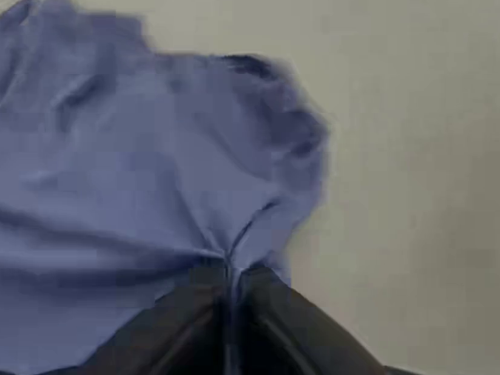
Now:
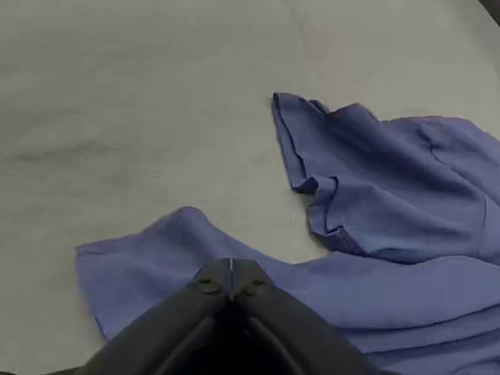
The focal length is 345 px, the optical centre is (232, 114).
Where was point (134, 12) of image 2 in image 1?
[487, 120]
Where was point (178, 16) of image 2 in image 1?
out of view
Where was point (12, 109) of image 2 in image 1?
[458, 218]
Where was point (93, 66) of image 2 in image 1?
[490, 175]
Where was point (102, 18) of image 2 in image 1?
[473, 125]
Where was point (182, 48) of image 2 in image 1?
out of view
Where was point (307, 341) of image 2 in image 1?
on the gripper
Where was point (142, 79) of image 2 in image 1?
out of view
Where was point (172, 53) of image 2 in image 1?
out of view
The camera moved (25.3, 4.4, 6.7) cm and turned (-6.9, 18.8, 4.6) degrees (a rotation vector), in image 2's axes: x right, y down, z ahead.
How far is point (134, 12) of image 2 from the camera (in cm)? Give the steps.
Same point in image 1: (487, 120)
Lens distortion: too large to triangulate
Depth by eye ≈ 31.0 cm
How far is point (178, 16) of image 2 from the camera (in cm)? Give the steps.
Same point in image 1: out of view, so can't triangulate
Depth by eye ≈ 32.6 cm
